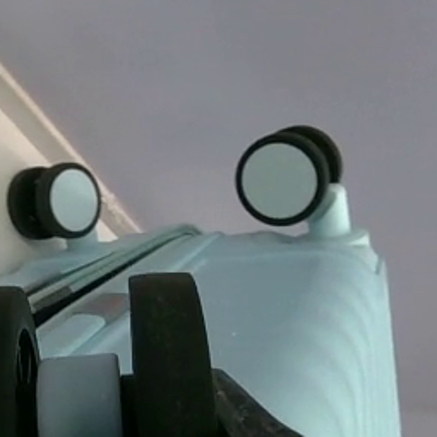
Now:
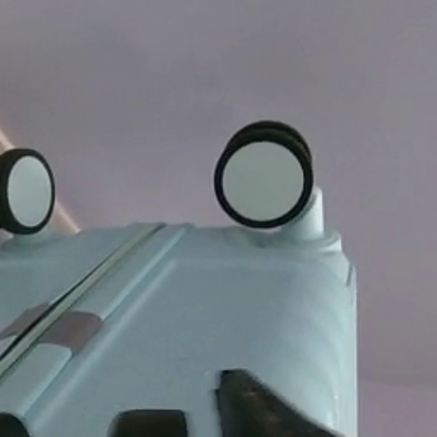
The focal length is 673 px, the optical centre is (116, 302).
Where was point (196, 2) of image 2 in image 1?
[223, 40]
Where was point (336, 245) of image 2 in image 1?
[363, 240]
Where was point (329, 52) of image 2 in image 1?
[340, 72]
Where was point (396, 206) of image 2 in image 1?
out of view
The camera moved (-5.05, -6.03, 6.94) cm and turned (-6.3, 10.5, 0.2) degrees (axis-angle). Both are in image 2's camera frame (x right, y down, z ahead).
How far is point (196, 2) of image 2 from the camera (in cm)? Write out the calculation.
In image 1: (223, 40)
Lens distortion: small
With the camera's turn undone = (223, 40) rotated by (6.3, -10.5, -0.2) degrees = (100, -46)
Shift in x = 100 - 196 = -96 px
Pixels from centre = 100 - 116 = -16 px
Depth = (focal length × move right - pixels from centre × move ahead) / shift = (673 × (-5.05) - (-16) × 6.94) / (-96) = (-3398.65 - (-111.04)) / (-96) = -3287.61 / (-96) = 34.2 cm
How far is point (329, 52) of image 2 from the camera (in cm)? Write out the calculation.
In image 1: (340, 72)
Lens distortion: small
With the camera's turn undone = (340, 72) rotated by (6.3, -10.5, -0.2) degrees = (215, -3)
Shift in x = 215 - 329 = -114 px
Pixels from centre = 215 - 116 = 99 px
Depth = (focal length × move right - pixels from centre × move ahead) / shift = (673 × (-5.05) - 99 × 6.94) / (-114) = (-3398.65 - 687.06) / (-114) = -4085.71 / (-114) = 35.8 cm
